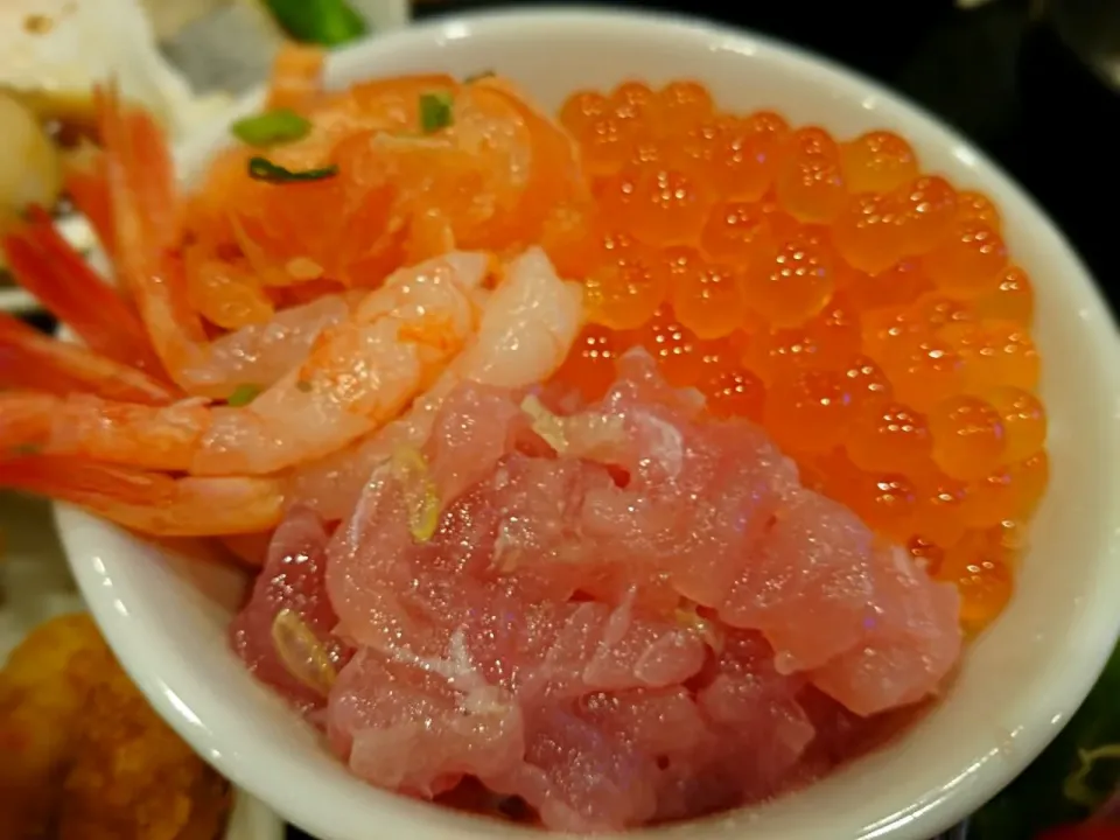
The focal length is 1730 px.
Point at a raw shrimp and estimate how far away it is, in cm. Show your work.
Location: (489, 358)
Endpoints: (309, 505), (575, 284)
Size in pixels = sqrt((575 - 309)^2 + (505 - 284)^2) = 346 px
Physical size: about 2.9 cm
Distance = focal length * physical size / size in pixels = 1730 * 2.9 / 346 = 14.5 cm
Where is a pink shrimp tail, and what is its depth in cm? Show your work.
Location: (148, 228)
Endpoints: (111, 85), (179, 368)
Size in pixels = sqrt((179 - 111)^2 + (368 - 85)^2) = 291 px
Physical size: about 2.7 cm
Distance = focal length * physical size / size in pixels = 1730 * 2.7 / 291 = 16.1 cm
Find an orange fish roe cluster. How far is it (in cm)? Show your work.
Location: (819, 314)
Endpoints: (572, 99), (1038, 501)
Size in pixels = sqrt((1038 - 572)^2 + (501 - 99)^2) = 615 px
Physical size: about 5.4 cm
Distance = focal length * physical size / size in pixels = 1730 * 5.4 / 615 = 15.2 cm
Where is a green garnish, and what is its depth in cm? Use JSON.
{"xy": [286, 174], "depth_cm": 15.7}
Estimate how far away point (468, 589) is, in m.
0.139
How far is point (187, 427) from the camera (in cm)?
14.6
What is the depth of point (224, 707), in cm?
13.7
